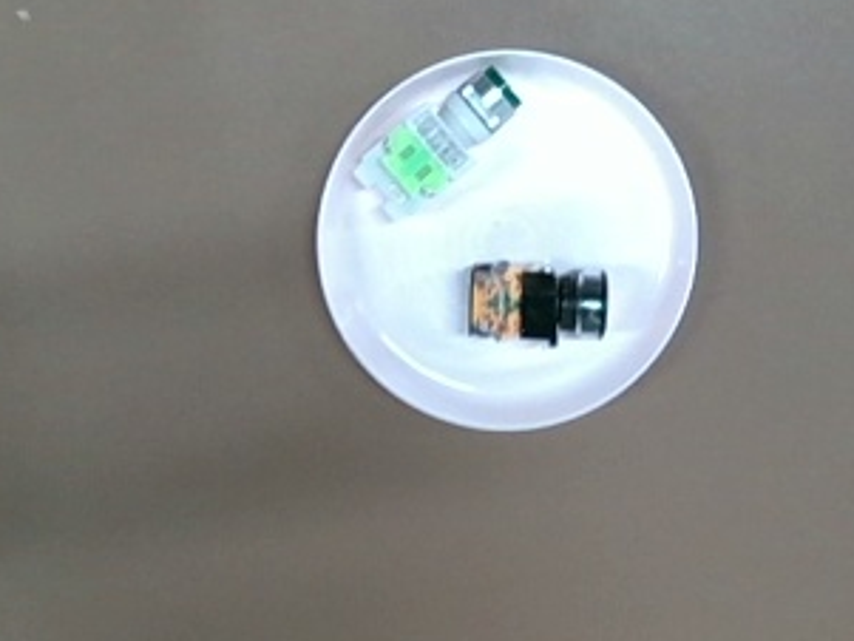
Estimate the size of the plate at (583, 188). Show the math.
True size ~ 18.6 cm
Edge pixels: (316, 241), (696, 241)
Apparent size = 696 - 316 = 380 px
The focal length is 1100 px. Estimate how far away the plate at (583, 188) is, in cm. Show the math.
Distance = focal length * true size / apparent size = 1100 * 18.6 / 380 = 53.8 cm
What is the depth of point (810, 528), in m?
0.59
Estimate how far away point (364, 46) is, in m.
0.52
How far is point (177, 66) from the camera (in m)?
0.52
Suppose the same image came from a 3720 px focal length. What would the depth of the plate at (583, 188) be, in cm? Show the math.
Distance = focal length * true size / apparent size = 3720 * 18.6 / 380 = 182.1 cm
